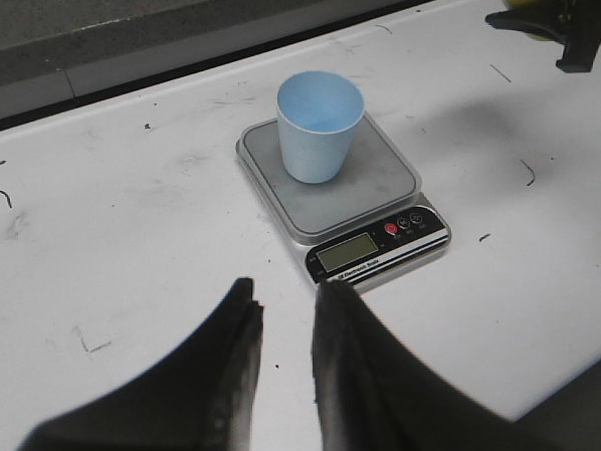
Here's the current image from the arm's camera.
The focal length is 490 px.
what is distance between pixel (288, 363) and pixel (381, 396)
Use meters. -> Around 0.342 meters, point to point.
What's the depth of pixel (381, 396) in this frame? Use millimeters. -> Maybe 74 millimeters.
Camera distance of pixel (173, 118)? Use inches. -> 21.6 inches from the camera.
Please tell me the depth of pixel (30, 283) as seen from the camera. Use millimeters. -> About 428 millimeters from the camera.
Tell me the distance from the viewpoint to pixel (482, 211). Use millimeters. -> 504 millimeters, roughly.
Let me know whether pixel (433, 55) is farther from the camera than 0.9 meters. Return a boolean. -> false
